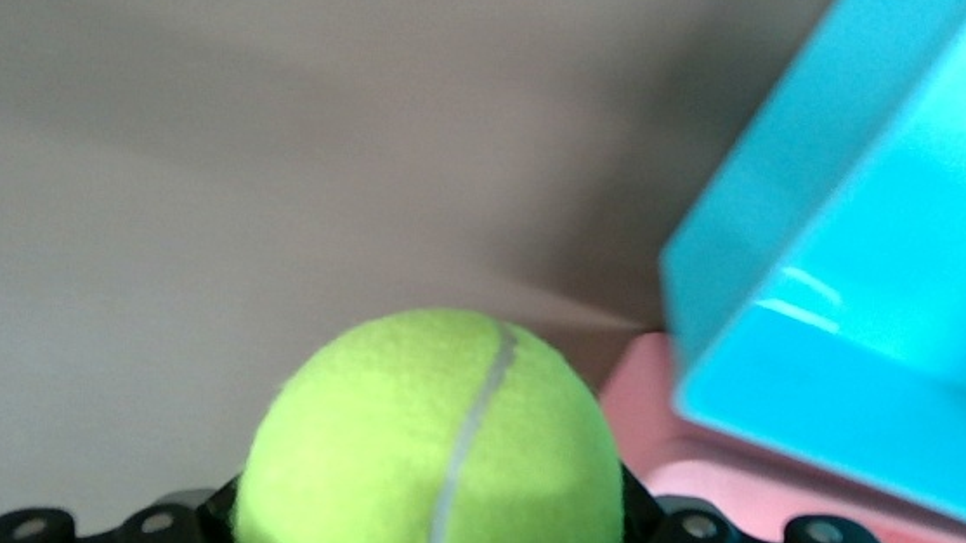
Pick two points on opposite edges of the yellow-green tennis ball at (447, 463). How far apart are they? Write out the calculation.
Physical size ≈ 6.3 cm
Endpoints: (247, 463), (618, 463)
Size in pixels = 618 − 247 = 371 px
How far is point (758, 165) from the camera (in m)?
0.278
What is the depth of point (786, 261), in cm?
22.9
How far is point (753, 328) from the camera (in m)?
0.362
